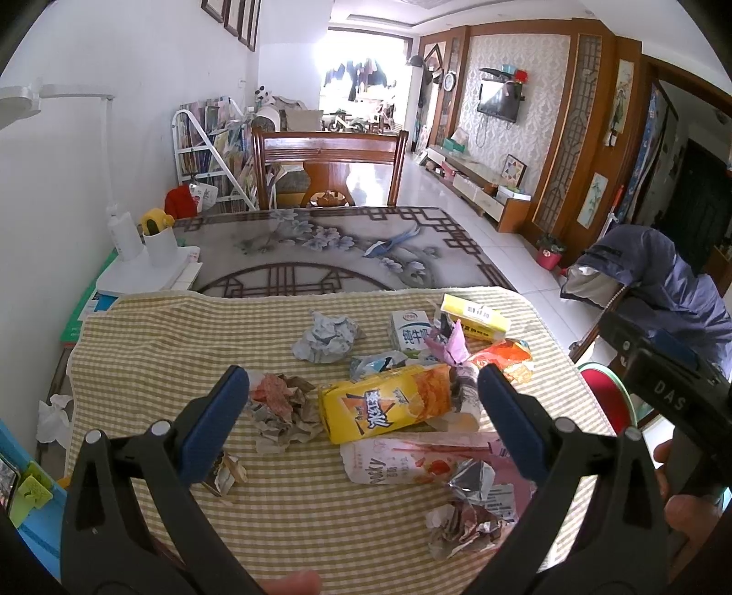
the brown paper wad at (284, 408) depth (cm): 25.2
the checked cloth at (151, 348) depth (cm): 29.0
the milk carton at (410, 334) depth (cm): 35.5
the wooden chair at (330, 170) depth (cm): 70.4
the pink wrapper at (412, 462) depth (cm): 22.6
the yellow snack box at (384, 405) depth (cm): 25.3
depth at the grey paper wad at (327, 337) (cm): 33.2
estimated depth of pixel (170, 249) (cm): 40.3
